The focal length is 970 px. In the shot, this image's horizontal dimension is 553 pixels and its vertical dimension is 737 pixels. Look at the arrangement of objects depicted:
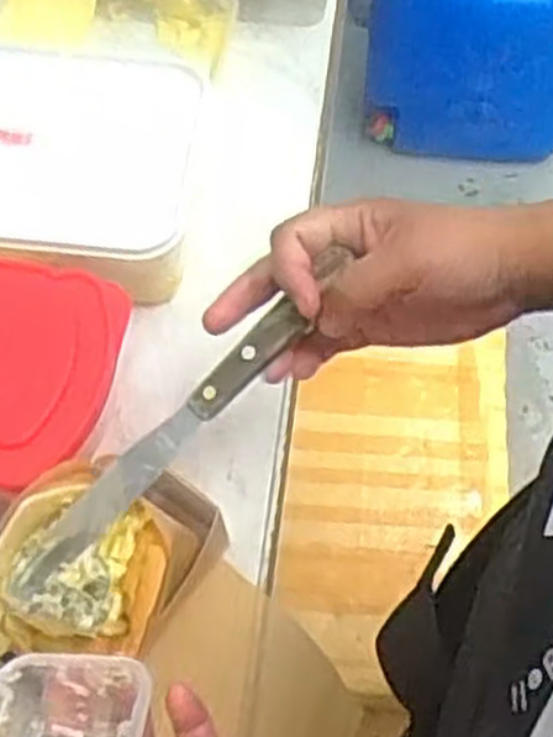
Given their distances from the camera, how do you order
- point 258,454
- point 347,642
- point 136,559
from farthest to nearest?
1. point 347,642
2. point 258,454
3. point 136,559

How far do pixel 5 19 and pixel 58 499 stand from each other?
42.7 cm

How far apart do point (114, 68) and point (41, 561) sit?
31.7 cm

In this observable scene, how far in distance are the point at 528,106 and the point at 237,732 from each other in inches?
48.99

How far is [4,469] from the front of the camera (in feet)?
1.552

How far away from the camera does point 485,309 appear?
42.5 cm

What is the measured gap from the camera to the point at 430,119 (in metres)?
1.535

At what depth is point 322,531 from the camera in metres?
0.863

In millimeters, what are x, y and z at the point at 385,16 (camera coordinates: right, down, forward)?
(160, -517, 1375)

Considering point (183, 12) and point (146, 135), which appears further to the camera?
point (183, 12)

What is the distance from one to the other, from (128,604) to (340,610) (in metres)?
0.437

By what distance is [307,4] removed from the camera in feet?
2.234

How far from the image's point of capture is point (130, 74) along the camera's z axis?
1.951 feet

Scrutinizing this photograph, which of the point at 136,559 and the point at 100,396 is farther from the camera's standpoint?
the point at 100,396

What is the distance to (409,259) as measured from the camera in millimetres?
404

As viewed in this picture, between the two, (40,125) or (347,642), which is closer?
(40,125)

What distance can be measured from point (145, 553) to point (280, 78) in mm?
445

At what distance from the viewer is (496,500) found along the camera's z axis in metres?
0.895

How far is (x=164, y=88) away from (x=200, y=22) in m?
0.132

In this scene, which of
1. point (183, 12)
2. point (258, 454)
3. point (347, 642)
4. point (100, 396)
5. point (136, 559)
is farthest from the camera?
point (347, 642)

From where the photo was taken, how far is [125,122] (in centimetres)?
59.9

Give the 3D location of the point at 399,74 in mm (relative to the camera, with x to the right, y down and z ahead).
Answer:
(192, -459, 1468)

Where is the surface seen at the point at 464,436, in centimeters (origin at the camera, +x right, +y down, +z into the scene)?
(17.7, 6.3, 90.9)
